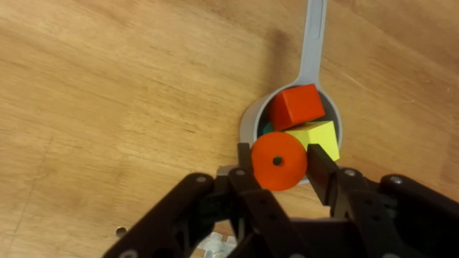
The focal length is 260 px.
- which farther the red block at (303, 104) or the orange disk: the red block
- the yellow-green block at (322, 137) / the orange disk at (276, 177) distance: 0.078 m
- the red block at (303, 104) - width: 0.031 m
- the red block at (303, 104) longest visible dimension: 0.045 m
